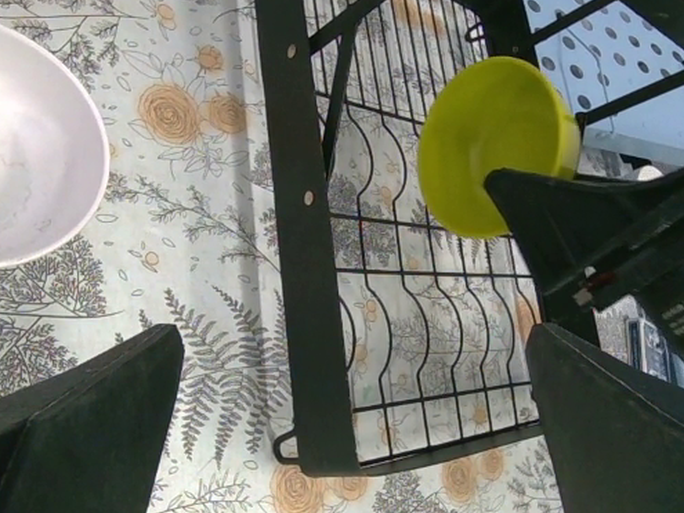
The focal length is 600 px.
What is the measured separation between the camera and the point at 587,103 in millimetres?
669

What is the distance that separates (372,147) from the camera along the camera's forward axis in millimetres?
475

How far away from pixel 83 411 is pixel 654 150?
74.3cm

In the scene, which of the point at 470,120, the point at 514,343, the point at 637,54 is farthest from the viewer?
the point at 637,54

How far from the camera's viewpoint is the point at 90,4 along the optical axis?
351 millimetres

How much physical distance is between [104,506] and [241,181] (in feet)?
0.972

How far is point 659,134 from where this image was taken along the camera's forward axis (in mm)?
698

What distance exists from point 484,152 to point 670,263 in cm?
14.5

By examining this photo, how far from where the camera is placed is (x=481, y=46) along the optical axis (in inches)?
24.52

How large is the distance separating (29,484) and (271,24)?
1.133 feet

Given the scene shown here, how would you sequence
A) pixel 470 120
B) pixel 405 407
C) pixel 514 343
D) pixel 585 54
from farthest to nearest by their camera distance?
1. pixel 585 54
2. pixel 514 343
3. pixel 405 407
4. pixel 470 120

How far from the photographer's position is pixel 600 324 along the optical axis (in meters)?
0.638

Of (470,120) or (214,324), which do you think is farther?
(470,120)

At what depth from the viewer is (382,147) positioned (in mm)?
483

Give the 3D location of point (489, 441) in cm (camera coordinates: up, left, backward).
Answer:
(-12.6, -10.1, -40.0)

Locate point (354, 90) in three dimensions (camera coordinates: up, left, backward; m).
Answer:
(0.134, -0.010, -0.479)

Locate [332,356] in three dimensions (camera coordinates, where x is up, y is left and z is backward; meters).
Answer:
(-0.052, 0.005, -0.312)

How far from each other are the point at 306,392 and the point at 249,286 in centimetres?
8.0

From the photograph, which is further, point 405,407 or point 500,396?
point 500,396

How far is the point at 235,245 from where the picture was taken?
37.2 cm

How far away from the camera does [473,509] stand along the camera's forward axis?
0.444 meters

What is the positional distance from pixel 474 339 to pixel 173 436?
0.885ft

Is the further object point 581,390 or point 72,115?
point 72,115
